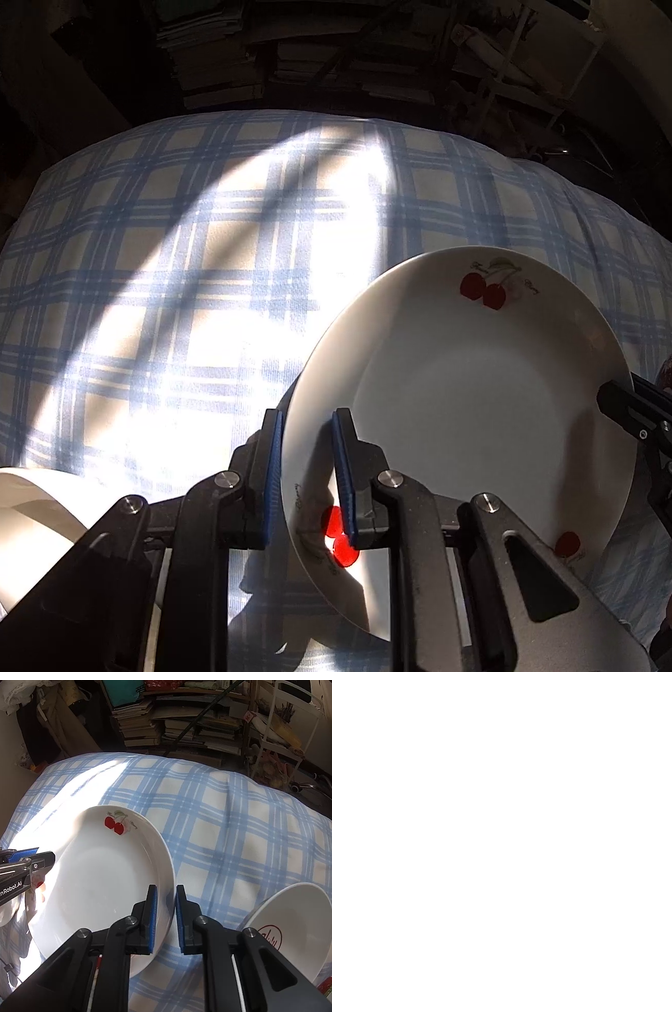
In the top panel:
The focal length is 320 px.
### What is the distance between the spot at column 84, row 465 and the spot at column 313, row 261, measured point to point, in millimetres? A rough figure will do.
It comes to 163 millimetres.

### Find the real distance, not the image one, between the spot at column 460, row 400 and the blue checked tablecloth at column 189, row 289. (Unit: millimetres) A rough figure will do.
About 144 millimetres, straight-line.

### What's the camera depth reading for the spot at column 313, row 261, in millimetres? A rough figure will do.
The spot at column 313, row 261 sits about 155 millimetres away.

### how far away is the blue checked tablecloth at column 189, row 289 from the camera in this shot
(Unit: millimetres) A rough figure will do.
Roughly 148 millimetres.

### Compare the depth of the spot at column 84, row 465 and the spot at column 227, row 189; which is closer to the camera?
the spot at column 84, row 465

